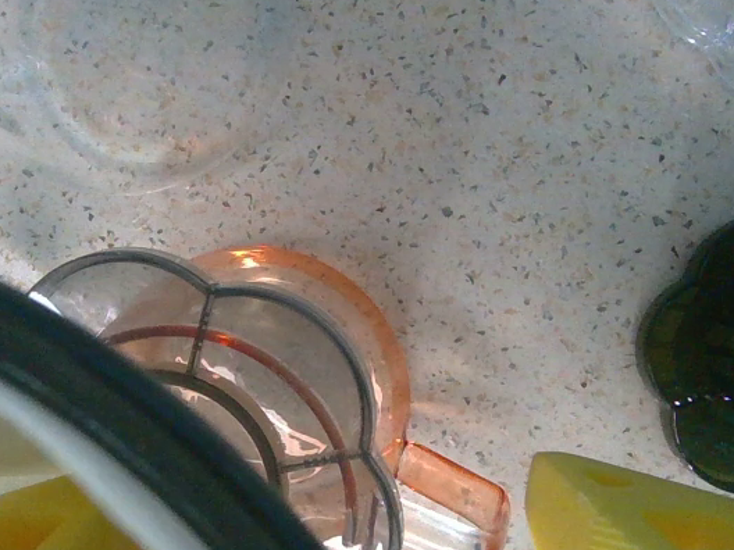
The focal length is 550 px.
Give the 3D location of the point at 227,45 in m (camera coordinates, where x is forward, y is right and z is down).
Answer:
(0.191, -0.050, -0.082)

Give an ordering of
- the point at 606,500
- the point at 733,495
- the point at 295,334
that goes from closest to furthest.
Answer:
the point at 606,500 < the point at 295,334 < the point at 733,495

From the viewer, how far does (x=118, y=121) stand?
19.4 cm

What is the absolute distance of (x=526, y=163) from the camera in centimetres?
19.0

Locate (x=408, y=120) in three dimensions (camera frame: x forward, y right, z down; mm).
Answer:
(190, 14, -54)

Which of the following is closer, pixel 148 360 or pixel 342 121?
pixel 148 360

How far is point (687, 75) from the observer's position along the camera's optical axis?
0.186 meters

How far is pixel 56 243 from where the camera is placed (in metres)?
0.197

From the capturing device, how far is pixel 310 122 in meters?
0.191

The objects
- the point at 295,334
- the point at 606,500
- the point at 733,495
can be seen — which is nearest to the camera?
the point at 606,500

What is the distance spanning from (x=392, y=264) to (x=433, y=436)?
64 mm

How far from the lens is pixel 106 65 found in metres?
0.192

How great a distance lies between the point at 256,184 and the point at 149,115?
0.047 meters

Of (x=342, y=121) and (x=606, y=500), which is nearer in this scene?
(x=606, y=500)

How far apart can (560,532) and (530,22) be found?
165 millimetres

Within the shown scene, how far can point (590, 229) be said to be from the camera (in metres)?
0.190

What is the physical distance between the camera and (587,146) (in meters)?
0.189

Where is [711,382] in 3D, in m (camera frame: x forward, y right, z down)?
(0.175, 0.108, 0.034)

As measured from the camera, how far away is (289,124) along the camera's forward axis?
19.2cm

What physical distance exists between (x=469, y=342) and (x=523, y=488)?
0.185 ft

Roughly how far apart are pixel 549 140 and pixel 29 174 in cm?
18.8

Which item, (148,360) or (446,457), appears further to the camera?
(446,457)

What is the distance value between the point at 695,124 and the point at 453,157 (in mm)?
81
